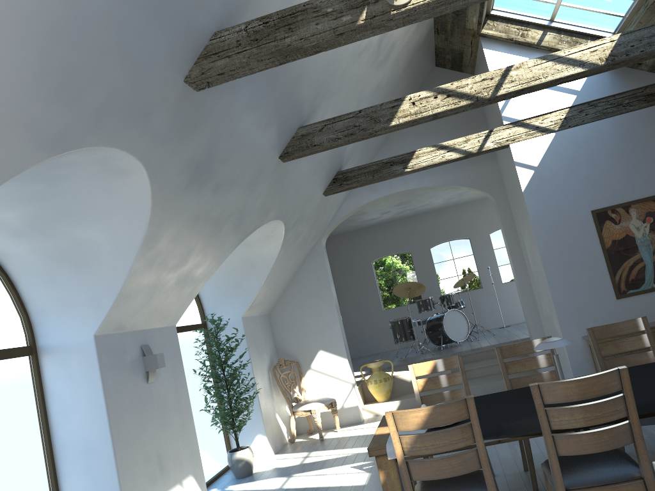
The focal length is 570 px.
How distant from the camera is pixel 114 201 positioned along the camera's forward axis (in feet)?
12.5

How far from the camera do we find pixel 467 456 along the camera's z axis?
114 inches

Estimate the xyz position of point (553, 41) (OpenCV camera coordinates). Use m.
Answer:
(2.66, -2.41, 6.68)

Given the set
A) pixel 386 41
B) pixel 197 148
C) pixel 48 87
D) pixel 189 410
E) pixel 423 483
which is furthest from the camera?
pixel 386 41

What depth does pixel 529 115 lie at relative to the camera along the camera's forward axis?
677 cm

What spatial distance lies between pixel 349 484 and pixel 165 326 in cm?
228

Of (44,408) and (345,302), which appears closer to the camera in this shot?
(44,408)

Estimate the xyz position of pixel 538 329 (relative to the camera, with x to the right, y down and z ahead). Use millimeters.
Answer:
(2881, 1150, 7754)

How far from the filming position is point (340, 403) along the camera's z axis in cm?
821

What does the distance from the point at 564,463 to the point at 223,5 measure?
319 centimetres

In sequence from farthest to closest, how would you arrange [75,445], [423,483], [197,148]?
1. [75,445]
2. [197,148]
3. [423,483]

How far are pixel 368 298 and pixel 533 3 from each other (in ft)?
26.8

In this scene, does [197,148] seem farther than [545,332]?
No

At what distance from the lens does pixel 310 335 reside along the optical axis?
8.38 m

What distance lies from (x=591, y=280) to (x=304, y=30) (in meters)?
4.82

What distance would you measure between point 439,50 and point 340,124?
3302 millimetres

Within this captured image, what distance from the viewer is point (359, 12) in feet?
10.4

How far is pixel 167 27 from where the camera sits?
297cm

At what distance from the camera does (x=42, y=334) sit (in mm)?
4342

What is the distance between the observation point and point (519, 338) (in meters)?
9.59

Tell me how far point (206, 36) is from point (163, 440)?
333cm

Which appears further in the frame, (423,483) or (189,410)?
(189,410)

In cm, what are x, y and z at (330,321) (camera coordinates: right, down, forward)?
(4, 111, 834)
